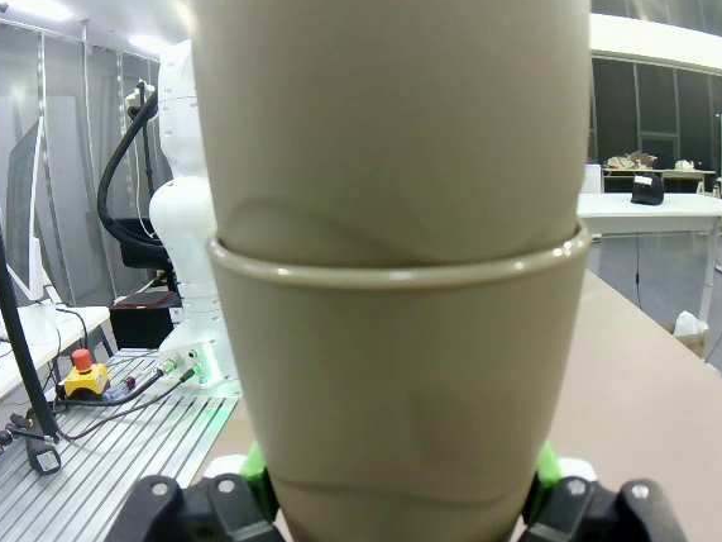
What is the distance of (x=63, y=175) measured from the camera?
327.9cm

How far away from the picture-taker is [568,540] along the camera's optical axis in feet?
0.252

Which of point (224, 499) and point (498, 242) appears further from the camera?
point (224, 499)

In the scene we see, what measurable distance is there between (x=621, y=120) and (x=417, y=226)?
20.651 feet

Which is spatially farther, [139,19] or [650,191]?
[139,19]

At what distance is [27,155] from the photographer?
0.768m

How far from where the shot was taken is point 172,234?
0.712 m

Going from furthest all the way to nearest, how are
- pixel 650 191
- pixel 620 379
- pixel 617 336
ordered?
pixel 650 191 > pixel 617 336 > pixel 620 379

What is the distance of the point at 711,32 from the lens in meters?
3.893

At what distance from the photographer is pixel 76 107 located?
3355 mm

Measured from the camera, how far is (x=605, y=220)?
5.627ft

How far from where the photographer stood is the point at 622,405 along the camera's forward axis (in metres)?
0.429

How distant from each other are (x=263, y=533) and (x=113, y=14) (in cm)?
451.0

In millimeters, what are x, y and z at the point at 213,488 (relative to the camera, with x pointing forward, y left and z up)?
(96, 36, -52)

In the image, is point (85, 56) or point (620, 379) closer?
point (620, 379)

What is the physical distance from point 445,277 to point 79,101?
447.3cm

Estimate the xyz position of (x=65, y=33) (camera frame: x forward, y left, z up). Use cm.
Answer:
(295.7, 258.5, 206.4)

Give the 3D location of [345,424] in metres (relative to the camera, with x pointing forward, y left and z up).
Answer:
(0.075, 0.003, -0.026)

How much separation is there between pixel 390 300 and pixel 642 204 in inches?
89.85

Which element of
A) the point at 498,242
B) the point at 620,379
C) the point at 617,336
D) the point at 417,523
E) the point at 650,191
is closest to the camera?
the point at 498,242

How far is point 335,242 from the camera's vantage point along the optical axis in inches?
2.53

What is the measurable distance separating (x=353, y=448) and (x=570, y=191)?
0.058 m

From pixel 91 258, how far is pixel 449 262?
4.467 m
